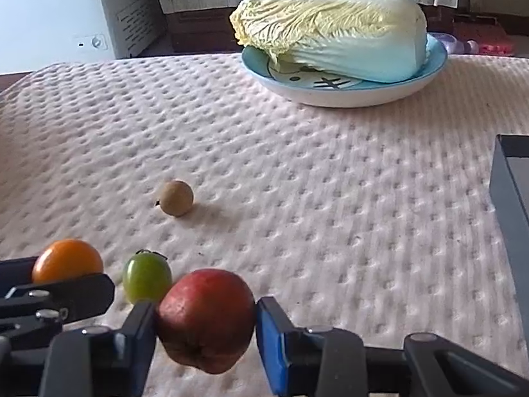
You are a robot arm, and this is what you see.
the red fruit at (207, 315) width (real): 0.03 m
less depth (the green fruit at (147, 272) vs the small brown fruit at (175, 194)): the green fruit
